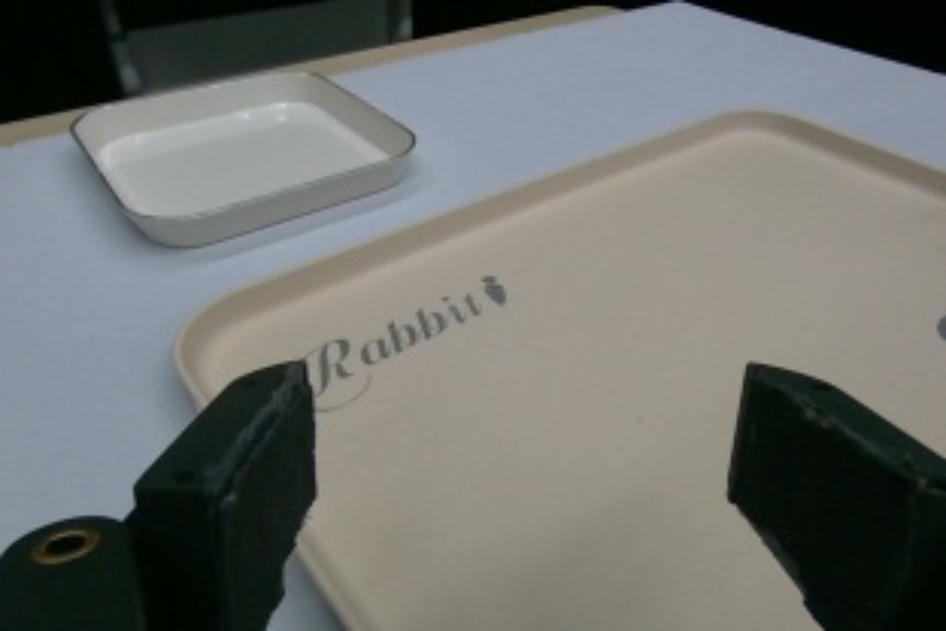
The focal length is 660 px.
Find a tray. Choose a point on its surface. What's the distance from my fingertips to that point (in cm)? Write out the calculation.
Where the fingertips would meet: pixel (523, 408), depth ≈ 11.4 cm
Tray: pixel (222, 159), depth ≈ 37.7 cm
Ahead = object depth - fingertip depth = 37.7 - 11.4 = 26.3 cm
Right of the fingertips ≈ -15.0 cm
Down from the fingertips ≈ -12.5 cm
Distance = sqrt(ahead^2 + right^2 + down^2) = sqrt(26.3^2 + (-15.0)^2 + (-12.5)^2) = 32.8 cm
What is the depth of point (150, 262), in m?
0.30
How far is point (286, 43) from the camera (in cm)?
160.1
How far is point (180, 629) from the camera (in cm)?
7.0
